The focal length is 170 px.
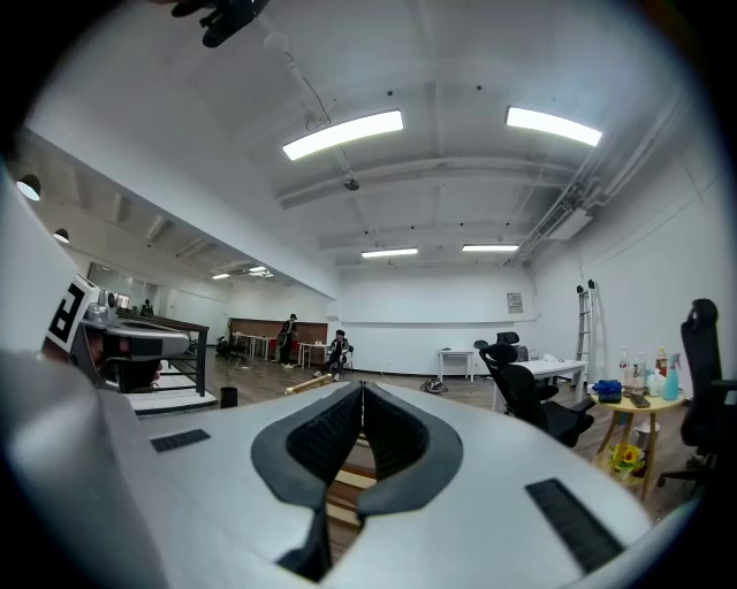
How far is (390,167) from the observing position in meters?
2.179

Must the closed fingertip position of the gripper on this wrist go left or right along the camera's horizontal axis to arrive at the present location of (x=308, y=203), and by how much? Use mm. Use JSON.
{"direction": "left", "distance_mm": 1006}

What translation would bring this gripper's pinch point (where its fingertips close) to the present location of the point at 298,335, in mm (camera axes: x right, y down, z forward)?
(-2171, 1158, 5476)

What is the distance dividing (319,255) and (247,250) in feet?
6.847

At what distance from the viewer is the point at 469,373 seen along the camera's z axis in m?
3.917

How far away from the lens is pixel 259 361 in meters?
4.851

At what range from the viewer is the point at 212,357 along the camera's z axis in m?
4.196

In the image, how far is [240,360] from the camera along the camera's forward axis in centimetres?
454.6

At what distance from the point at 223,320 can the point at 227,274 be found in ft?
6.743

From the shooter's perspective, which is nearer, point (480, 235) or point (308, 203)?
point (308, 203)

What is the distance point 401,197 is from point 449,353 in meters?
3.611

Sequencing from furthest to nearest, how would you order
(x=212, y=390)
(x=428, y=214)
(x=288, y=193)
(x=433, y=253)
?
1. (x=433, y=253)
2. (x=428, y=214)
3. (x=288, y=193)
4. (x=212, y=390)

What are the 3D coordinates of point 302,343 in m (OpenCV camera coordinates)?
(-1.839, 1.320, 4.969)

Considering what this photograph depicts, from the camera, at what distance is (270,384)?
2924 millimetres

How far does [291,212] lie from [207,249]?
3772 mm

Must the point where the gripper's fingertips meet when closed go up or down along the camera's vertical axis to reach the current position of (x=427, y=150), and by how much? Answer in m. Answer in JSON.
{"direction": "up", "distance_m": 2.195}

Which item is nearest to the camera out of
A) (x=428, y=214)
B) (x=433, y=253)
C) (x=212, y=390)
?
(x=212, y=390)

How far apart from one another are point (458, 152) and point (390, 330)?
13.829 ft

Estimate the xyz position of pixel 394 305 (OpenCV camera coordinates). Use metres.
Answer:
(0.845, 0.179, 4.841)

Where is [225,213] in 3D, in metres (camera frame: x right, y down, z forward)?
(-1.908, -1.181, 1.887)

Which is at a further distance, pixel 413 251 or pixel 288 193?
pixel 413 251

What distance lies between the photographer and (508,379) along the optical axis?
77.1cm

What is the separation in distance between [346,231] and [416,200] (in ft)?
5.666

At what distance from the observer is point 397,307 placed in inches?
189.24

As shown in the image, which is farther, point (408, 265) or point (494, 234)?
point (408, 265)

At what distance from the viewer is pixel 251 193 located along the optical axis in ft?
7.403

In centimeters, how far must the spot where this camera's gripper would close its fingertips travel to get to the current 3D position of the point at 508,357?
106.0
